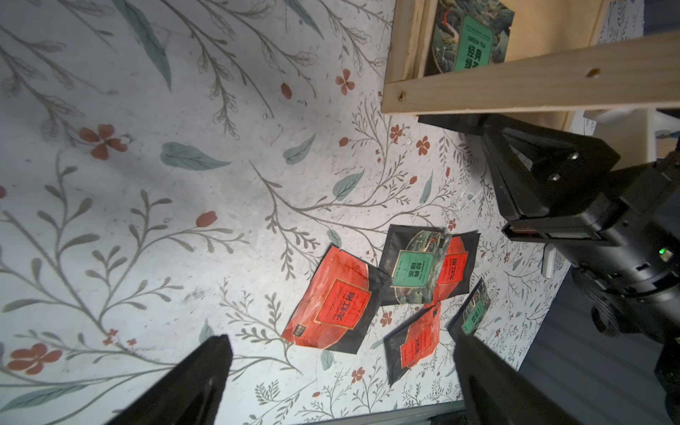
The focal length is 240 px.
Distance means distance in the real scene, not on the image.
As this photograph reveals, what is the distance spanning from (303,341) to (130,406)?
0.145 m

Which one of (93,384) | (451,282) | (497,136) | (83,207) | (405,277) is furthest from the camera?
(451,282)

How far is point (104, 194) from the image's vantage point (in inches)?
4.42

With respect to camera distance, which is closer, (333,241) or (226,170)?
(226,170)

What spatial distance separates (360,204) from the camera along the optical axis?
0.633ft

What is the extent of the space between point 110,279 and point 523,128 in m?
0.288

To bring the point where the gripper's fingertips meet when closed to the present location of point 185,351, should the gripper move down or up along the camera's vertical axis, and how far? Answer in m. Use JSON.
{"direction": "down", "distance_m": 0.033}

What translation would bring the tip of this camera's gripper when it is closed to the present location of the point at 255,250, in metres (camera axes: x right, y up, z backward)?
(-0.055, 0.027, -0.062)

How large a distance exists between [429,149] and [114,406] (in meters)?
0.278

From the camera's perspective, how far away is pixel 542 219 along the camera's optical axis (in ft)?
0.583

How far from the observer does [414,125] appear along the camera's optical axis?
20.1 cm

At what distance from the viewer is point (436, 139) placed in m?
0.219

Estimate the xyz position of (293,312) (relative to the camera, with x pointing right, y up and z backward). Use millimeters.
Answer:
(-36, -74, -187)

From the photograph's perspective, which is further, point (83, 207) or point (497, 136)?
point (497, 136)

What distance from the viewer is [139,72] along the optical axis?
107mm

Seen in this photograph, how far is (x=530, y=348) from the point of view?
0.636 meters

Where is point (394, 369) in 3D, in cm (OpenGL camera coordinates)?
(6.5, -17.5, -28.2)

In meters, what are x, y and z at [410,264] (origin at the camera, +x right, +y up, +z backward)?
(0.072, -0.050, -0.240)

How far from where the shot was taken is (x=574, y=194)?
0.171 meters

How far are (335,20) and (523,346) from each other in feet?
2.383

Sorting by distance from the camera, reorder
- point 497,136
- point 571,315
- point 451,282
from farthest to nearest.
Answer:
point 571,315 → point 451,282 → point 497,136

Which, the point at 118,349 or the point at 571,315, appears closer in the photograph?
the point at 118,349

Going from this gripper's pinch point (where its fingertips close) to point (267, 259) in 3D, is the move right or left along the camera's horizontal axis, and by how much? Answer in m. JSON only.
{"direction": "left", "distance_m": 0.049}

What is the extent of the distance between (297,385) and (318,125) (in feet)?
0.673

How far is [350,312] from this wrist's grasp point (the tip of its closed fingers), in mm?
127

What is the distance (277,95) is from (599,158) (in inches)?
9.05

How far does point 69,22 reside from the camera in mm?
94
